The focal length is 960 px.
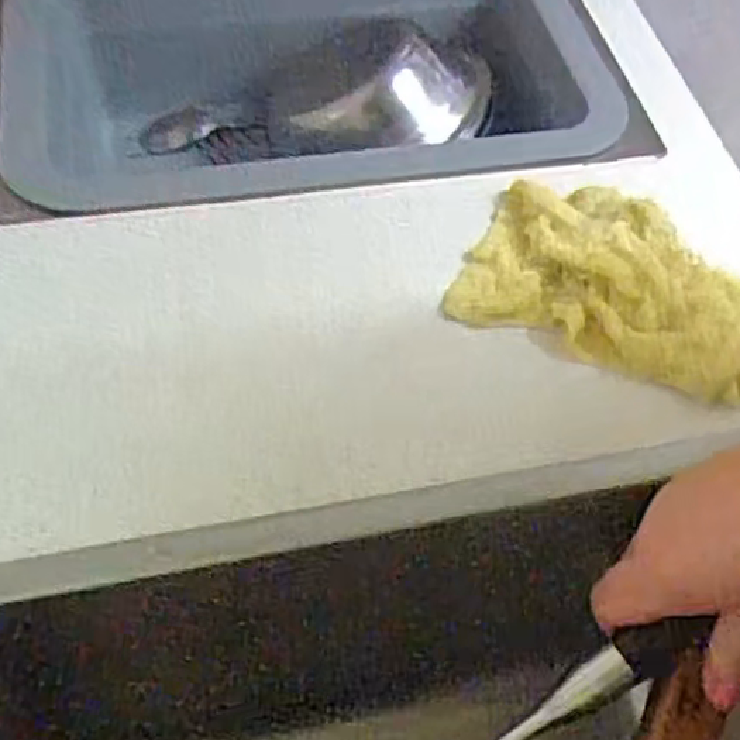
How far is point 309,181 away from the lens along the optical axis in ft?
1.784

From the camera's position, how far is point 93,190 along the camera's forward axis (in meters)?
0.641

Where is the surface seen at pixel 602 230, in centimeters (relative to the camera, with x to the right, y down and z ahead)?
(12.3, -7.4, 49.6)

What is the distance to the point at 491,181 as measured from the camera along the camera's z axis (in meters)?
0.554

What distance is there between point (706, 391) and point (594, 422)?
2.40 inches

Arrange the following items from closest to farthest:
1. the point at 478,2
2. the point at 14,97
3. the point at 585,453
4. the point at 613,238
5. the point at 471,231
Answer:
the point at 585,453 → the point at 613,238 → the point at 471,231 → the point at 14,97 → the point at 478,2

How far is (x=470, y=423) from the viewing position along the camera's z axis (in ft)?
1.487

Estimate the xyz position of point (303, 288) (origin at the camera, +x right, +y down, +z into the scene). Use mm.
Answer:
(-34, -43, 510)

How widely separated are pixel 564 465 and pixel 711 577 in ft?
0.278

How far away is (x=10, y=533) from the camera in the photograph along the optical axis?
41.2 cm

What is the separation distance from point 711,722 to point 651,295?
201 millimetres

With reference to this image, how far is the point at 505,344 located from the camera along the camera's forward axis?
481mm

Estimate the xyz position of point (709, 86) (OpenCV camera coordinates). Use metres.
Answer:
(0.421, -0.351, 1.150)

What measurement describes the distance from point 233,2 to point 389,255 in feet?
0.925

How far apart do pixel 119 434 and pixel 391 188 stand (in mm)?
207

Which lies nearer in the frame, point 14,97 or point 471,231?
point 471,231

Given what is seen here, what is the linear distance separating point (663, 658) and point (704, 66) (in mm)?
911

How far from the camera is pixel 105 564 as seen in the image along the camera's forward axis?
405 millimetres

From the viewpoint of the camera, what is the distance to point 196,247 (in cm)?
51.4

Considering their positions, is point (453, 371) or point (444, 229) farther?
point (444, 229)

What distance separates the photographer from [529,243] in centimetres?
51.6

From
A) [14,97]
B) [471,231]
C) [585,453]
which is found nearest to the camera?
[585,453]

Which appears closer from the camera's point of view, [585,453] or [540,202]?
[585,453]
